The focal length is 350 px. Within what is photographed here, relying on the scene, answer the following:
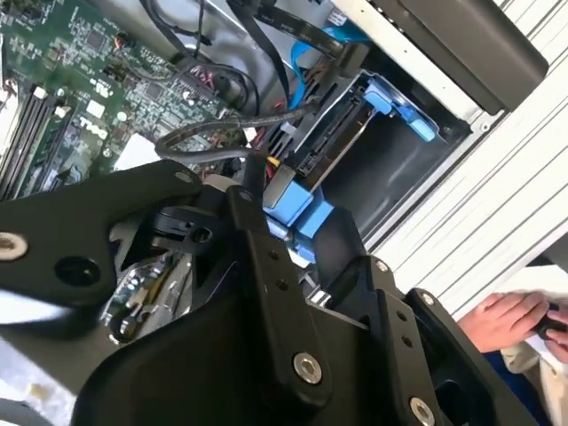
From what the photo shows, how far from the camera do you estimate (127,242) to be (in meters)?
0.093

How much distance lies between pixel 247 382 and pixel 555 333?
26.89 inches

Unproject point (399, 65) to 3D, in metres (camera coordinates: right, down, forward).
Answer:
(0.058, -0.072, 0.173)

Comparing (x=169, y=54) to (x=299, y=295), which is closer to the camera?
(x=299, y=295)

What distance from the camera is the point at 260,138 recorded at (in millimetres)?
271

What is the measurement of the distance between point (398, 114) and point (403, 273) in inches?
10.45

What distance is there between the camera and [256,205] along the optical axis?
0.114 metres

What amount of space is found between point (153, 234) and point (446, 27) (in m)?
0.161

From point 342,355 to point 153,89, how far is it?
0.302 meters

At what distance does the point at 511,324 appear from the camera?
57.9 cm

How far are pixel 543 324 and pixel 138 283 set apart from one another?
0.624 m

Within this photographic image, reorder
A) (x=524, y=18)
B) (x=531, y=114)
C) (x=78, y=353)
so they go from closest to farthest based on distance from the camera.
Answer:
1. (x=78, y=353)
2. (x=524, y=18)
3. (x=531, y=114)

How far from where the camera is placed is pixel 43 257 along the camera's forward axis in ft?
0.205

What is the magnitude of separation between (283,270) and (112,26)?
30.3cm

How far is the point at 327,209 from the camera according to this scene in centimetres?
22.1

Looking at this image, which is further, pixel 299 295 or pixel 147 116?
pixel 147 116

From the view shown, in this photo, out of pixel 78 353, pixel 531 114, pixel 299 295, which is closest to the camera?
pixel 78 353

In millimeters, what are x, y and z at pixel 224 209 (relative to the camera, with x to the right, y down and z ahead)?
(-18, -1, 109)

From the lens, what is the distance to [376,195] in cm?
24.2

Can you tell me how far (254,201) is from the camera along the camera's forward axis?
0.381ft

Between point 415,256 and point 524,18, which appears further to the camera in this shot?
point 415,256

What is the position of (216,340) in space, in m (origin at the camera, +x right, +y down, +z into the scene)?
(-0.013, 0.026, 0.071)

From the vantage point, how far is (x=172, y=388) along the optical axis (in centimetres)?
5.9
